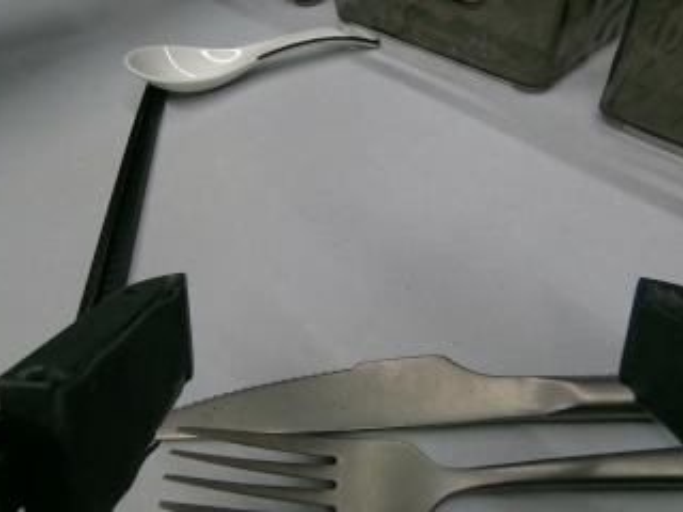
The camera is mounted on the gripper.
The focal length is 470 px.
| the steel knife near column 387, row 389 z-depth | 13.0cm |
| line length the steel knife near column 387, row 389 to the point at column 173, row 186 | 13.4cm |
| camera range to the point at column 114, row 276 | 17.2cm |
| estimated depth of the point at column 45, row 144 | 24.8cm |
